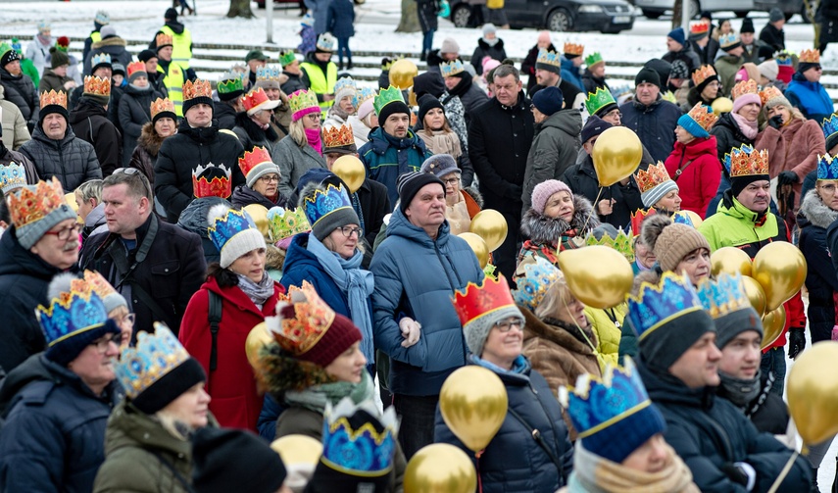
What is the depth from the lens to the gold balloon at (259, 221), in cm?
1503.1
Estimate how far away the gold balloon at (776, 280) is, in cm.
1226.6
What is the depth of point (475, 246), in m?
14.48
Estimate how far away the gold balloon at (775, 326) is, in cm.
1321.1
